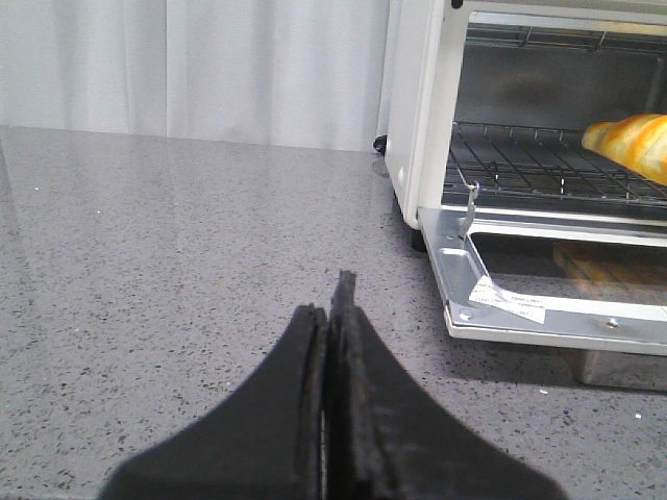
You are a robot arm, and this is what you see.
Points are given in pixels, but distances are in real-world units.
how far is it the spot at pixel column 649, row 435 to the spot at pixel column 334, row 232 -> about 27.2 centimeters
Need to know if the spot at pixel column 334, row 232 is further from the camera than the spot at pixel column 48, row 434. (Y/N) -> Y
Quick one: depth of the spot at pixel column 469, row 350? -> about 29.1 centimeters
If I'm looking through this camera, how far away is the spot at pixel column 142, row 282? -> about 34.1 centimeters
